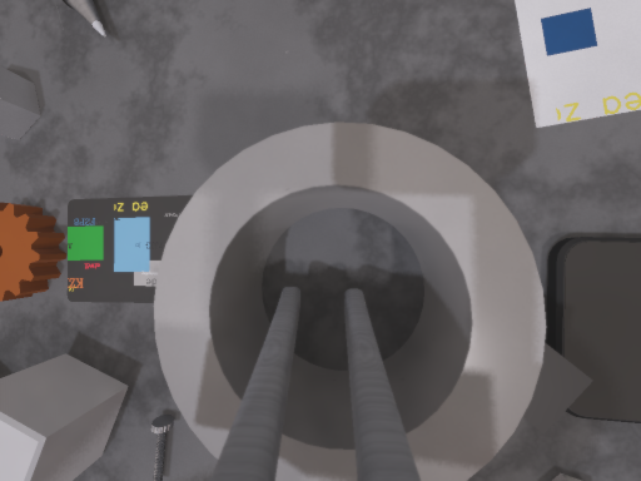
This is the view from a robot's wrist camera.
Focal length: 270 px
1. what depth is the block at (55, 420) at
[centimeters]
10.6
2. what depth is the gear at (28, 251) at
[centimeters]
13.0
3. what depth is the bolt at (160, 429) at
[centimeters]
12.4
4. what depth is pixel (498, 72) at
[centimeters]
11.8
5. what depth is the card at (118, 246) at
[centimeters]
13.7
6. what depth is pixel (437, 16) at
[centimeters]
12.1
